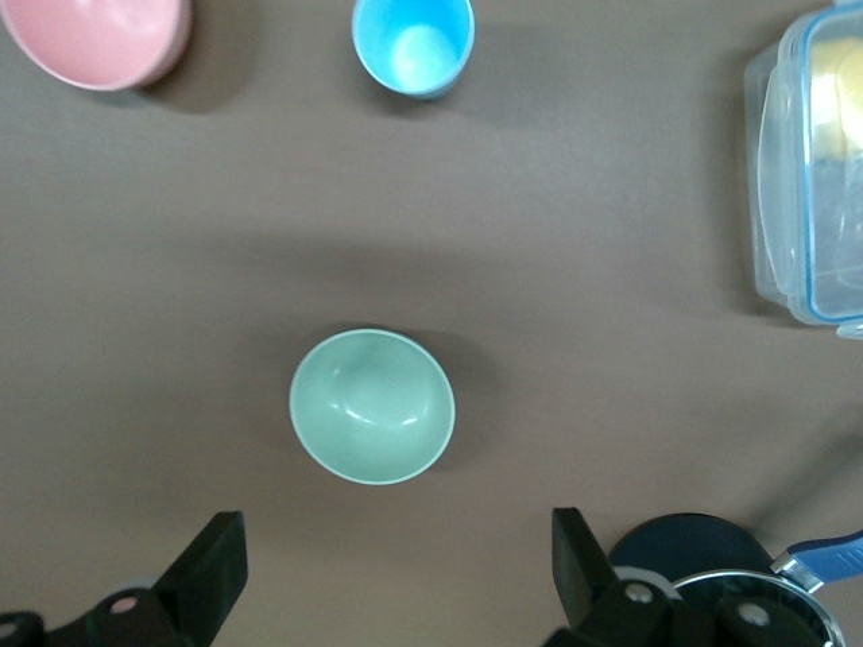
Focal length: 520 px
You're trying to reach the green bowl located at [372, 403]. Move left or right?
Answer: For alignment with the green bowl located at [372, 403], the direction of travel is left.
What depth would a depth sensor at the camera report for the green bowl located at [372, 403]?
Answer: From where the picture was taken, the green bowl located at [372, 403] is about 0.474 metres away.
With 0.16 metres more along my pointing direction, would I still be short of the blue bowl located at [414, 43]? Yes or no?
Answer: Yes
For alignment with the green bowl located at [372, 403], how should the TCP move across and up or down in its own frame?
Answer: The in-plane displacement from the gripper axis to the green bowl located at [372, 403] amounts to 0.042 metres left and 0.047 metres down.
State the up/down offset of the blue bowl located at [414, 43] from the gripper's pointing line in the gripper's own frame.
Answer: In the gripper frame, the vertical correction needed to align with the blue bowl located at [414, 43] is 0.248 metres up.
